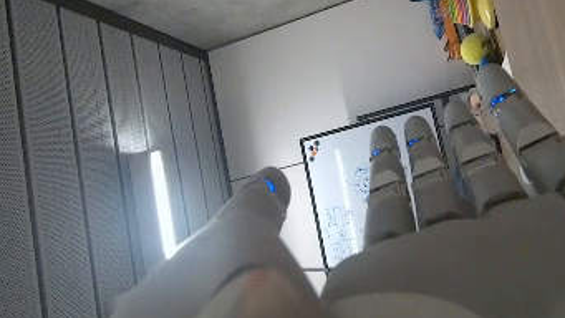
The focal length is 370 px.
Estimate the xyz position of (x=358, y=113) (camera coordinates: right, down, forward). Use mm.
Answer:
(507, -276, 2334)

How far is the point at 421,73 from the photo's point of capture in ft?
7.12

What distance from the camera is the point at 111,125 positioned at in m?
1.92

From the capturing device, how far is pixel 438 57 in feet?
6.99

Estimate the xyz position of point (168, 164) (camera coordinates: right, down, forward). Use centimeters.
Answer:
(-61.5, 2.0, 220.5)

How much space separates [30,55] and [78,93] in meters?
0.22

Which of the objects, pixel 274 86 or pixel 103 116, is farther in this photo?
pixel 274 86

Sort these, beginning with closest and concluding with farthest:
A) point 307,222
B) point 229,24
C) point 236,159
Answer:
1. point 229,24
2. point 307,222
3. point 236,159

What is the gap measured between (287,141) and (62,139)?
1.26 meters

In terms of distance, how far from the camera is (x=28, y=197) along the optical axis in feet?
5.04

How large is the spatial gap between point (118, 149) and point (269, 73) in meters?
1.09

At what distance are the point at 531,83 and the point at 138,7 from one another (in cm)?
191.2

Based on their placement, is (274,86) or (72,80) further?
(274,86)

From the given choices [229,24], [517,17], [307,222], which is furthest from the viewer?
[307,222]

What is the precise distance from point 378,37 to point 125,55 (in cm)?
148.2

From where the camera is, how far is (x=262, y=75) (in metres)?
2.62

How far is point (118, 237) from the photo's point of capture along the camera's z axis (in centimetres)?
183.9

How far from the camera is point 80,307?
162.5 centimetres

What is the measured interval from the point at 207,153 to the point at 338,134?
0.93 meters

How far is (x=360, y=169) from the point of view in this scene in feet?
6.69

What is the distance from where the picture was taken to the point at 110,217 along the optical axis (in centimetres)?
181.5

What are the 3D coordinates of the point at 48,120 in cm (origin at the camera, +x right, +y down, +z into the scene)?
(-91.8, -15.4, 165.7)
